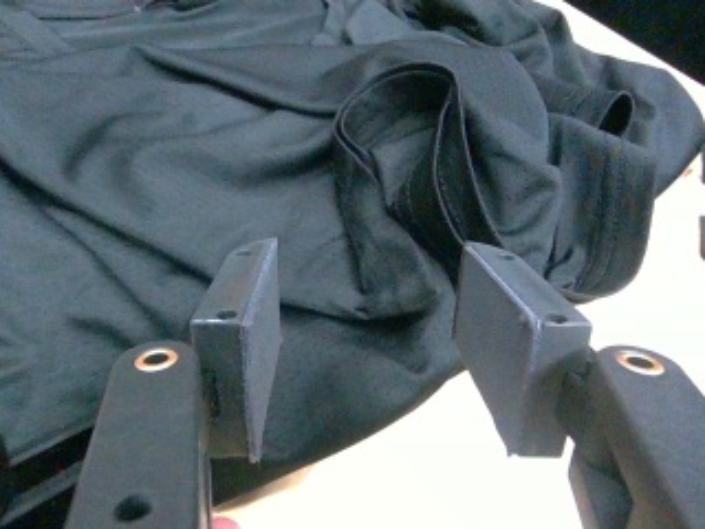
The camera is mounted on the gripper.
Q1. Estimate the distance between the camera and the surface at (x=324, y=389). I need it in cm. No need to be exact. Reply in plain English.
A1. The surface at (x=324, y=389) lies at roughly 14 cm from the camera.

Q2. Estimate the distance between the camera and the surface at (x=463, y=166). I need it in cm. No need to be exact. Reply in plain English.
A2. The surface at (x=463, y=166) lies at roughly 15 cm from the camera.

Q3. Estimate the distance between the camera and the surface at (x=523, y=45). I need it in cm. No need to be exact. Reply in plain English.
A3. The surface at (x=523, y=45) lies at roughly 25 cm from the camera.

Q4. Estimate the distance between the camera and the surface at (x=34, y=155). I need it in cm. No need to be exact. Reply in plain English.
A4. The surface at (x=34, y=155) lies at roughly 16 cm from the camera.

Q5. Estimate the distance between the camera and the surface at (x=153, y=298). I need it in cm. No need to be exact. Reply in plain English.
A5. The surface at (x=153, y=298) lies at roughly 15 cm from the camera.

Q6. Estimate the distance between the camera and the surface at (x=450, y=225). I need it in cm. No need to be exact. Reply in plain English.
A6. The surface at (x=450, y=225) lies at roughly 15 cm from the camera.

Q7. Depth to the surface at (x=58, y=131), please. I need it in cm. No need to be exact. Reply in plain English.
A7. The distance from the camera to the surface at (x=58, y=131) is 18 cm.

